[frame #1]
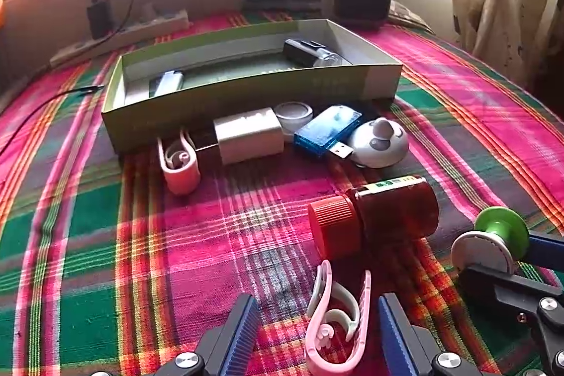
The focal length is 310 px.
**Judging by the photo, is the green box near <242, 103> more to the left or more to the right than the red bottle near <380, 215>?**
left

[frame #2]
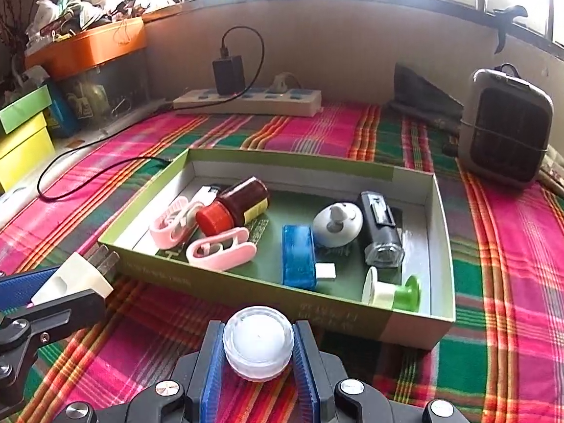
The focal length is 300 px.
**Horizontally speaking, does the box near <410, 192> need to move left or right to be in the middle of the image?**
left

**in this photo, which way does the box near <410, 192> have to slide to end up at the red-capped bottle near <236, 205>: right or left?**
left

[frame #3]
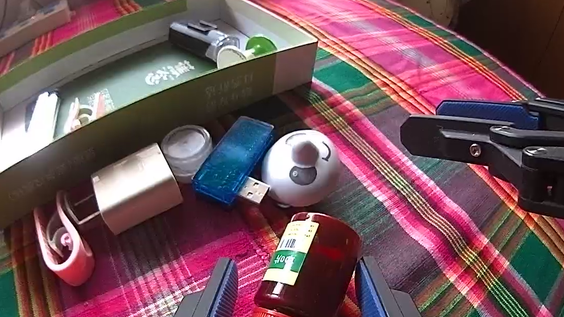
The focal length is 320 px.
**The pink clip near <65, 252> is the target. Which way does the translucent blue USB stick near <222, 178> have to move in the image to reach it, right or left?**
left

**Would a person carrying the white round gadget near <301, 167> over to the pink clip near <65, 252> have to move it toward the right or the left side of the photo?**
left

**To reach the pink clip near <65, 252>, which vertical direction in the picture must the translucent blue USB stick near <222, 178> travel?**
down

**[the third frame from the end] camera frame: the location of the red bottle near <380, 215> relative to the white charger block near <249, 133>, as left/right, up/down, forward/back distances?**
right: 2.6 inches, down: 1.9 inches, back: 1.7 inches

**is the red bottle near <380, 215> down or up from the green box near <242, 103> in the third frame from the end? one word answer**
down

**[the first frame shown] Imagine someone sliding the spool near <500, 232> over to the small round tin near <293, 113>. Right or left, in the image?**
left

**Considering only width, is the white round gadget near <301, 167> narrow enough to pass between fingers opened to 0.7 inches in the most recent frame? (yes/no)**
no

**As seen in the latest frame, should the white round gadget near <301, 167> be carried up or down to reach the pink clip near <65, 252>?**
down

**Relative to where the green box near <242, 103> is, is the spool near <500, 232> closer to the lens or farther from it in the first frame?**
closer

